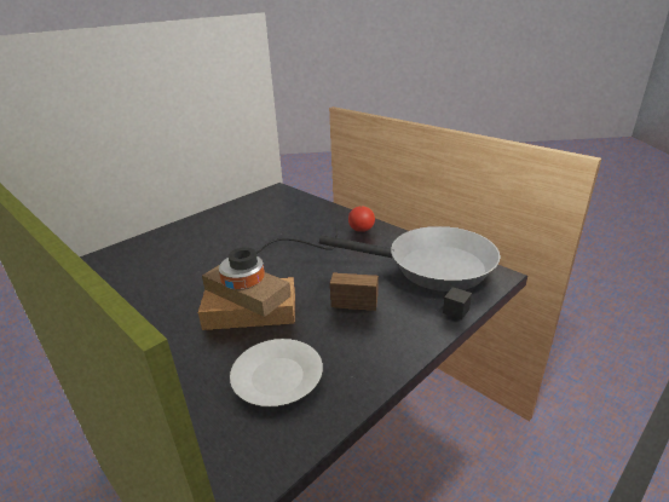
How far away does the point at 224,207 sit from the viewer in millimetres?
1403

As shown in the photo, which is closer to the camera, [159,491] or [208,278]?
[159,491]

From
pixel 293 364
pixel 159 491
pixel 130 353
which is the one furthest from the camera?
pixel 293 364

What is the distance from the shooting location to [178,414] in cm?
40.9

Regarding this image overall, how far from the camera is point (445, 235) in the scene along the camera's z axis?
113.6 cm

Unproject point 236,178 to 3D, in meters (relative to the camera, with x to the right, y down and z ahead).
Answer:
(-0.306, -0.226, 1.435)

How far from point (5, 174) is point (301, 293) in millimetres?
695

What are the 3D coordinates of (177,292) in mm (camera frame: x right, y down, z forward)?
(-349, 91, 1017)

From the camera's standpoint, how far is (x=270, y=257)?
44.64 inches

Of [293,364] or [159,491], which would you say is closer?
[159,491]

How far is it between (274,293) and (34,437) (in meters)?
1.273

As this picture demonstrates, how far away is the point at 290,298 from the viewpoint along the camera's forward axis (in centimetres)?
90.3

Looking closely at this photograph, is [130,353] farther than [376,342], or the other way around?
[376,342]

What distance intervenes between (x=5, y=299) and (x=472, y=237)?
231.2cm

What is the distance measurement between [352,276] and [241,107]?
2.344 feet

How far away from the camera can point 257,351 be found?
2.687 feet

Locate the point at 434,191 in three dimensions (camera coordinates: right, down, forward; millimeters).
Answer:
(317, -187, 1449)

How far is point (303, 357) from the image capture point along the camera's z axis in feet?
2.648

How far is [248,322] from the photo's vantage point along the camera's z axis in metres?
0.896

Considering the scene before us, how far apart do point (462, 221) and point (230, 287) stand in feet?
2.700

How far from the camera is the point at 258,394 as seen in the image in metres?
0.739

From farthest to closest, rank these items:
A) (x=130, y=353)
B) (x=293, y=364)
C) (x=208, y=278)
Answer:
(x=208, y=278)
(x=293, y=364)
(x=130, y=353)

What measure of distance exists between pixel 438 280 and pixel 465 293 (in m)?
0.064
